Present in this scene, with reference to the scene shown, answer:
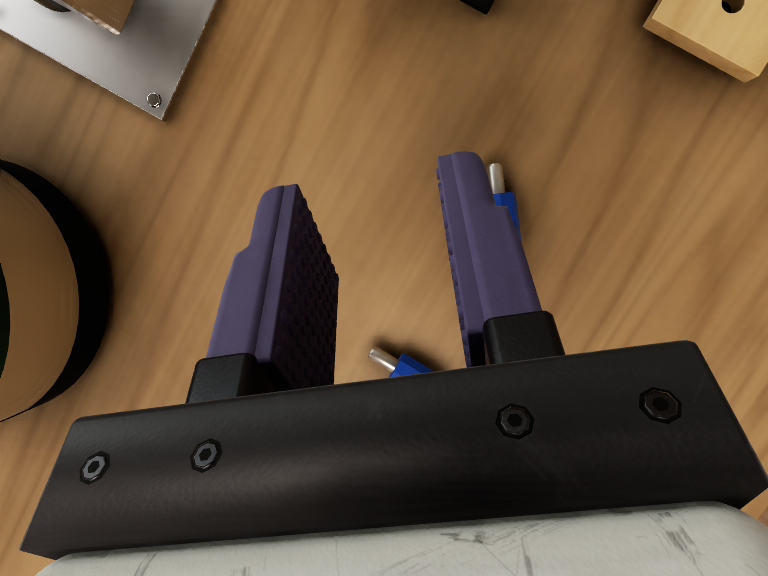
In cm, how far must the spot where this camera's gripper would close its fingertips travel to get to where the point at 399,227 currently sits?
13.3

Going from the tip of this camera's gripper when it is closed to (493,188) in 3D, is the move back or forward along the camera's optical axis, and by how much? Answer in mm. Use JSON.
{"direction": "forward", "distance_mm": 114}

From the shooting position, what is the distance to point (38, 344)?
0.232m

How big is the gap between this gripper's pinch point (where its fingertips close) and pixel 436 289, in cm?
13.8

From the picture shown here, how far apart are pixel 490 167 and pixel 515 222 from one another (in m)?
0.031

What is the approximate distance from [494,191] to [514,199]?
0.011 metres

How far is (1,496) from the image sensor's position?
0.993 feet

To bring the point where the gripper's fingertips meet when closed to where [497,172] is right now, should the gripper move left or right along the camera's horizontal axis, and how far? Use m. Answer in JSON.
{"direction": "right", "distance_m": 0.059}

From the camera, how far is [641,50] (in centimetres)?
24.2

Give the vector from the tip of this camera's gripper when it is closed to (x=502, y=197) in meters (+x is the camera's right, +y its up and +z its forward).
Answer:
(0.060, 0.028, 0.108)

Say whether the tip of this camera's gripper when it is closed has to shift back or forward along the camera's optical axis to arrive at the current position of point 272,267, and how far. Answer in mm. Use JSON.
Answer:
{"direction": "back", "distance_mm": 30}

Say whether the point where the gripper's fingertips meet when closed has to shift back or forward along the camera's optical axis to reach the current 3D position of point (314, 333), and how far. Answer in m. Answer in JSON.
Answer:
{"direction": "back", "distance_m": 0.019}

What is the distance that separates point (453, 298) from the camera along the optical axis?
0.866ft

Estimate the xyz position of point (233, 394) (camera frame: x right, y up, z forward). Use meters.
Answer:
(-0.025, -0.018, 0.079)

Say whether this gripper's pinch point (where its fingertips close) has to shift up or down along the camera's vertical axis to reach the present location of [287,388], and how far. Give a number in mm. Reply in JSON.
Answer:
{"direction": "down", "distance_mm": 37}

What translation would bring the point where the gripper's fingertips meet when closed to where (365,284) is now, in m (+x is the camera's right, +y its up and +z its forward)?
(-0.010, -0.015, 0.137)

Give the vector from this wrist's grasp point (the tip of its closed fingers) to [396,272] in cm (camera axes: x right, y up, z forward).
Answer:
(0.8, -0.9, 13.5)

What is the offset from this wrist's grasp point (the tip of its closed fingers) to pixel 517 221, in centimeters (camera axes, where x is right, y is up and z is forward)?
(7.0, 1.7, 11.4)

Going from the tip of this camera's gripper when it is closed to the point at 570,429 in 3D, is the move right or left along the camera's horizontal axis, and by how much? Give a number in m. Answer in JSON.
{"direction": "right", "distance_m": 0.024}
